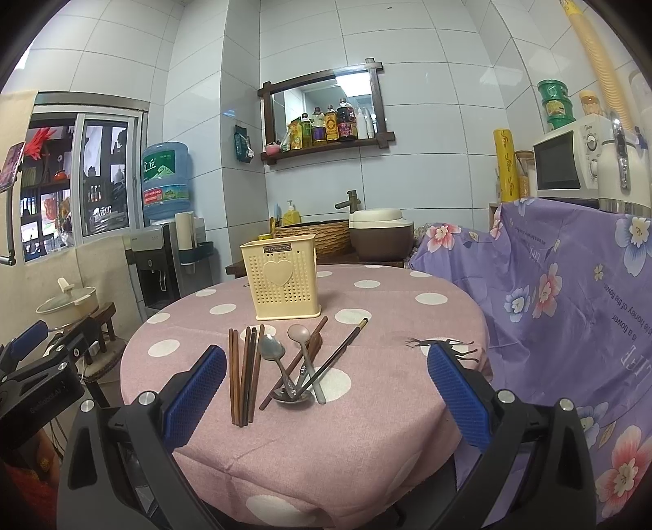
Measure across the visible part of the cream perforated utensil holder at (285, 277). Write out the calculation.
Physical span ≈ 13.2 cm
Edge pixels: (249, 281), (316, 275)
Apparent span = sqrt((316 - 249)^2 + (281 - 275)^2) = 67 px
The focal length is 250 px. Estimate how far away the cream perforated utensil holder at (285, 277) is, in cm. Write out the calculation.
Distance = focal length * physical span / apparent span = 250 * 13.2 / 67 = 49.3 cm
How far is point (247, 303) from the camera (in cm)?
59.6
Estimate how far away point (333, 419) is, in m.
0.225
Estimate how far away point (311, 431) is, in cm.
21.0
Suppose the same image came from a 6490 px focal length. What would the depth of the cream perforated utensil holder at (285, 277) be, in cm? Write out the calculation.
Distance = focal length * physical span / apparent span = 6490 * 13.2 / 67 = 1278.6 cm
